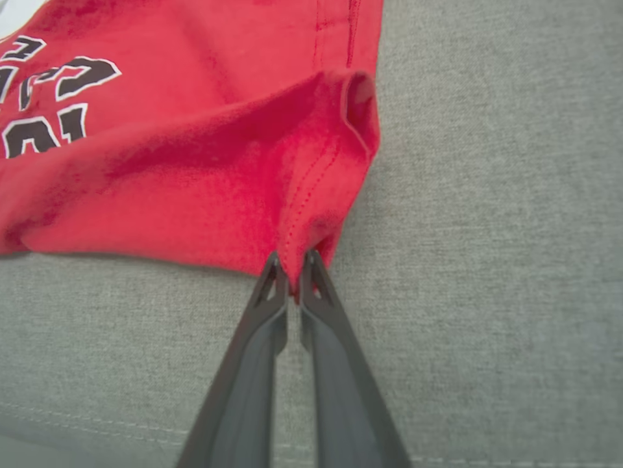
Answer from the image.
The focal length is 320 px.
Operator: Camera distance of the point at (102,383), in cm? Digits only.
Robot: 13.6
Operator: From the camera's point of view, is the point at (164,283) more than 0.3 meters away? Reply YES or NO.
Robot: NO
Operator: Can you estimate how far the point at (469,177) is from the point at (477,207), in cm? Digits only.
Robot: 1.2
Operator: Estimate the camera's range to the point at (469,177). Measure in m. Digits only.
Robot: 0.119
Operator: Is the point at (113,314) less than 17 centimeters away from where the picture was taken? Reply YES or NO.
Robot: YES
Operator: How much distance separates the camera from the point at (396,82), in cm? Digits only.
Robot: 13.8
